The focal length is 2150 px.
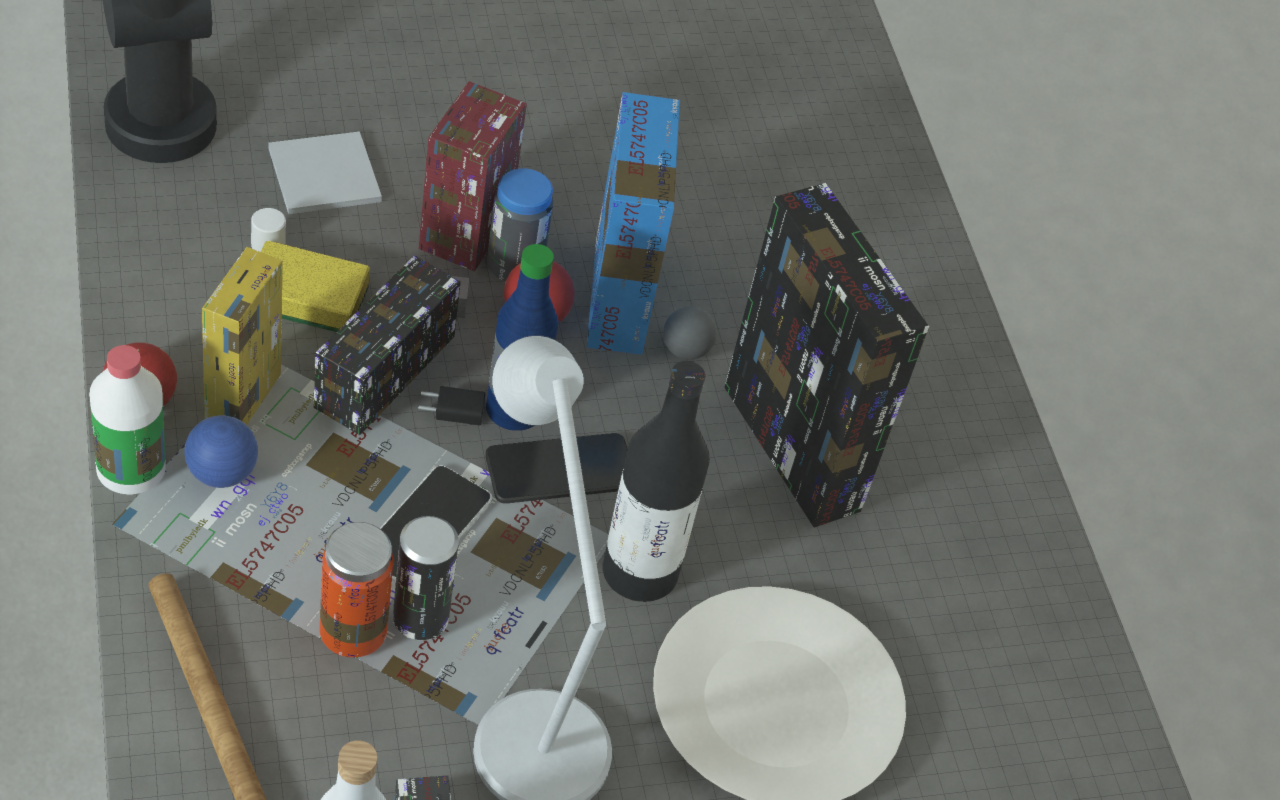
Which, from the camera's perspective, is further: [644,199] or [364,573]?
[644,199]

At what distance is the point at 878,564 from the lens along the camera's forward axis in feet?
7.088

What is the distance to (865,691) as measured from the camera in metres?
2.050

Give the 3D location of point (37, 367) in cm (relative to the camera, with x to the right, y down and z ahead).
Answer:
(-89.3, -4.8, 319.1)

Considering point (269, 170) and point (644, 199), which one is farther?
point (269, 170)

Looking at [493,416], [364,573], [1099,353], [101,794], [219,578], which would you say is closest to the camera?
[364,573]

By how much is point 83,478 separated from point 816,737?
1.445m

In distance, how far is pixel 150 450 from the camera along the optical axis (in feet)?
6.725

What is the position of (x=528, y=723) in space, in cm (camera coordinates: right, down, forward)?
(-10.2, 29.6, 196.7)

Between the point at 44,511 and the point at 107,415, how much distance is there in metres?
1.099

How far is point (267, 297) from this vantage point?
2071 mm

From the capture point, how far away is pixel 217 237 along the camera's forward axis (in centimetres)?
231.4

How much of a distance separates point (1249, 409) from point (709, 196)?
1.388 meters

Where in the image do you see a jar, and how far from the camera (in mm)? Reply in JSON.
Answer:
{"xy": [518, 218], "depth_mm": 2250}

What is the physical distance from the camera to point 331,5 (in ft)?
8.447

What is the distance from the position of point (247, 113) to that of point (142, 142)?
143 mm

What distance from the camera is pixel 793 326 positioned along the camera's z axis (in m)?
2.098

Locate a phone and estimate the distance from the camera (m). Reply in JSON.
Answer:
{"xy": [547, 471], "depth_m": 2.165}

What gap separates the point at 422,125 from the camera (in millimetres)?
2467
